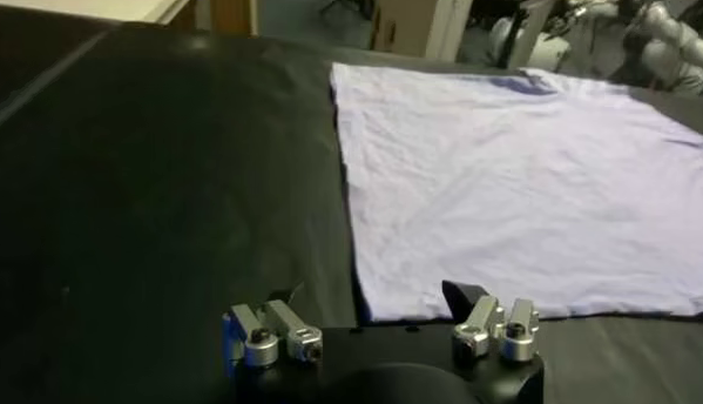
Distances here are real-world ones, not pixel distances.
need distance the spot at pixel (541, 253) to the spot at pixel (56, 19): About 68.1 cm.
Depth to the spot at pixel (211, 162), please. The depth is 37.3 cm.
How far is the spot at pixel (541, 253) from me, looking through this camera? Roughly 36.1 cm from the viewpoint.
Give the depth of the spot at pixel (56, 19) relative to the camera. The depth is 53.4 cm.
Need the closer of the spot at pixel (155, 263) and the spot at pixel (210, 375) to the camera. That would be the spot at pixel (210, 375).
